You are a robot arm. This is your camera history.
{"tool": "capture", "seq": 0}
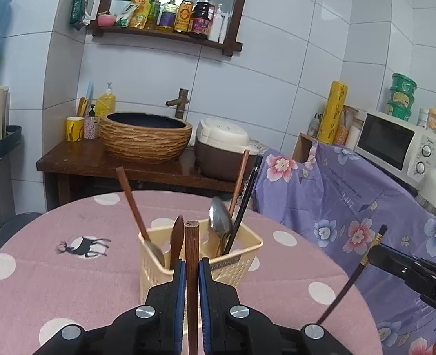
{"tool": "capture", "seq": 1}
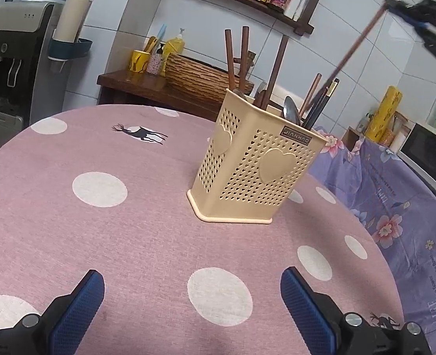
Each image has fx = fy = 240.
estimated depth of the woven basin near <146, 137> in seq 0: 79.6 centimeters
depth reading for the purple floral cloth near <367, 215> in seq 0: 82.5 centimeters
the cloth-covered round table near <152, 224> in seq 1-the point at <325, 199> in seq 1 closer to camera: the cloth-covered round table near <152, 224> in seq 1
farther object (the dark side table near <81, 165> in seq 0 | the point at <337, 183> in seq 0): the point at <337, 183> in seq 0
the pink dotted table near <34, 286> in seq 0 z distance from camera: 27.1 centimeters
